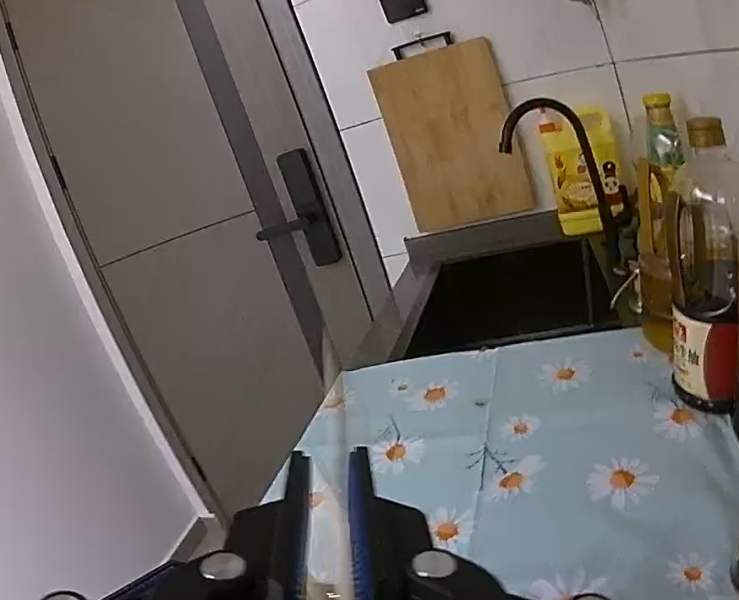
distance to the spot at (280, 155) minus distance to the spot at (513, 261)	6.3 in.
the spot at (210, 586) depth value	2.7 in.
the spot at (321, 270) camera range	49.6 in.
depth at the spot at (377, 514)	3.7 in.
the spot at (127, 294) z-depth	57.4 in.
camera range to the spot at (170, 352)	59.4 in.
